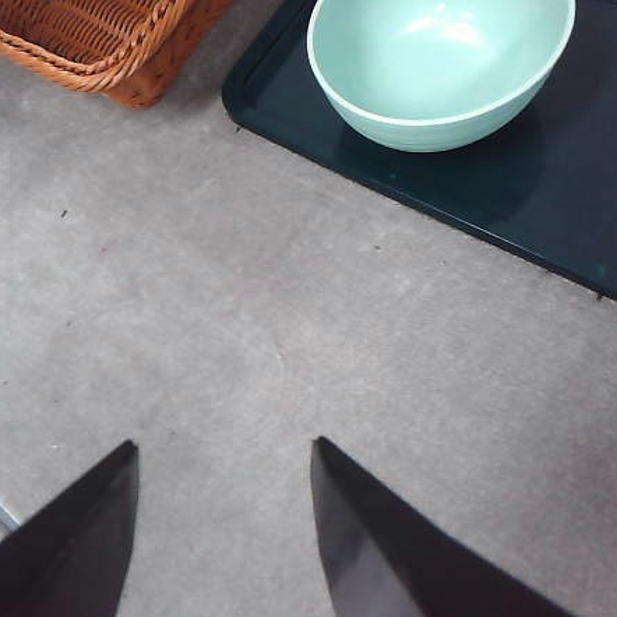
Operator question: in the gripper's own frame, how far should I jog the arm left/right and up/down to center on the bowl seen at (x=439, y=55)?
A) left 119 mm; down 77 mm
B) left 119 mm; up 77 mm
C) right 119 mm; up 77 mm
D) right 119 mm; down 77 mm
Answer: C)
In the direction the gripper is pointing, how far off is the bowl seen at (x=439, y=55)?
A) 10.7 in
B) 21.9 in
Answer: A)
